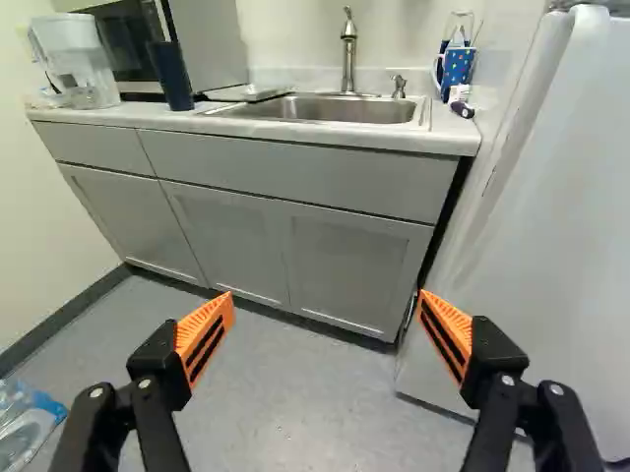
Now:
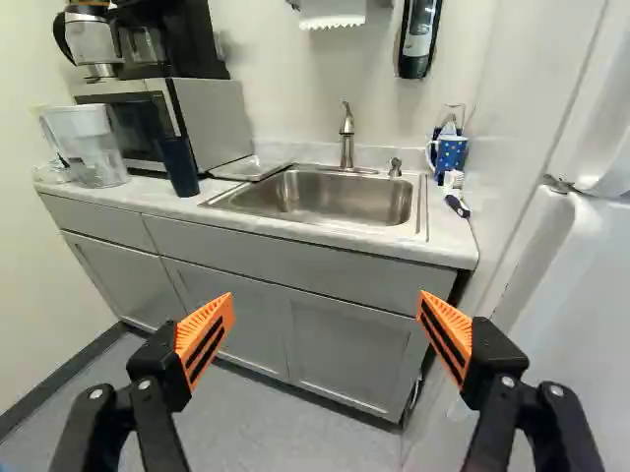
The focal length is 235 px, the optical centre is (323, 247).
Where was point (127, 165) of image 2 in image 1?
[120, 89]
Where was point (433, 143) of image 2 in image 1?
[440, 56]
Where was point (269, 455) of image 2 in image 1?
[273, 370]
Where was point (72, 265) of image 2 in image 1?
[71, 203]
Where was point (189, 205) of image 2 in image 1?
[185, 115]
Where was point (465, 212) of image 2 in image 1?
[469, 113]
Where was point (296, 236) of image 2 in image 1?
[298, 137]
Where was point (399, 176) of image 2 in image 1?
[402, 98]
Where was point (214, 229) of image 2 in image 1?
[212, 138]
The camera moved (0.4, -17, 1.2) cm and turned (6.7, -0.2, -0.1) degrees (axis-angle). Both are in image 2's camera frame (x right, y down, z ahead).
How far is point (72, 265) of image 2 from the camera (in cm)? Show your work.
In image 1: (71, 203)
Lens distortion: too large to triangulate
Estimated depth ≈ 108.0 cm
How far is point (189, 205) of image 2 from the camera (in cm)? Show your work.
In image 1: (185, 115)
Lens distortion: small
Corrected for the turn = (185, 115) rotated by (-6.7, 0.2, 0.1) degrees = (194, 149)
Parallax in y = 149 - 205 = -56 px
Pixels from centre = 149 - 247 = -98 px
Depth = (focal length · move down - pixels from centre · move ahead) / parallax = (235 · (-17) - (-98) · 1.2) / (-56) = (-3995 - (-117.6)) / (-56) = -3877.4 / (-56) = 69.2 cm
